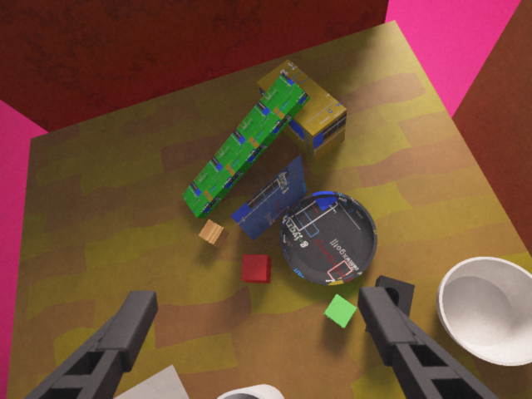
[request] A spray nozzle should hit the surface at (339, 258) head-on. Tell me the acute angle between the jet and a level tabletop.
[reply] 90 degrees
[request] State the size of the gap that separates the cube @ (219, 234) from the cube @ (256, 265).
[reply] 5 cm
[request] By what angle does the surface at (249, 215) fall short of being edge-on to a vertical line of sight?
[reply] 0 degrees
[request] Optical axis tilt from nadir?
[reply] 24 degrees
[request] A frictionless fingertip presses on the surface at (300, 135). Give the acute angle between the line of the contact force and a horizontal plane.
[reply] 0 degrees
